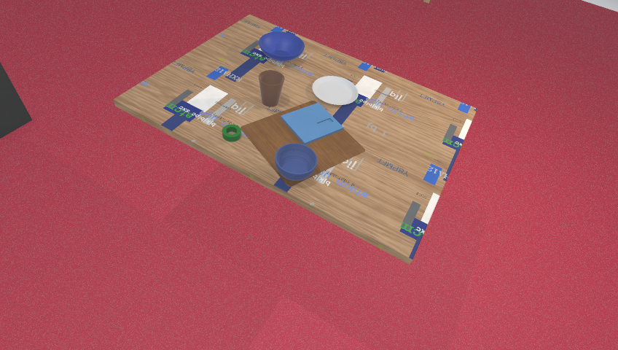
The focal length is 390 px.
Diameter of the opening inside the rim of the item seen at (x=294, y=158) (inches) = 4.3
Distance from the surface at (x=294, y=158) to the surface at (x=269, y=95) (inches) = 9.5
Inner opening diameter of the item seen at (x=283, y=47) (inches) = 6.2
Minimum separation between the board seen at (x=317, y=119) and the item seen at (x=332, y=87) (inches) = 0.5
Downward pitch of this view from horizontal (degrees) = 49
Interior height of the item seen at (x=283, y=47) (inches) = 1.9
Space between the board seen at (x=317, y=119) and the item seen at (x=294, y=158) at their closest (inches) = 2.3
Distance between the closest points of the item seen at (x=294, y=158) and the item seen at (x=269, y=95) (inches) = 8.4
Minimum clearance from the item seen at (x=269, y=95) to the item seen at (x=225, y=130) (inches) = 5.6
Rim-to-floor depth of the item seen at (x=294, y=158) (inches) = 1.9
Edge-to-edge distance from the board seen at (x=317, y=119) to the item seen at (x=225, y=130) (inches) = 5.6
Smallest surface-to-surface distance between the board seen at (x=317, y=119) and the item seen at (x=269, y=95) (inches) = 2.1
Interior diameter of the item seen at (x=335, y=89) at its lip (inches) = 6.1
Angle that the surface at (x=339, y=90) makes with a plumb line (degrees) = 90
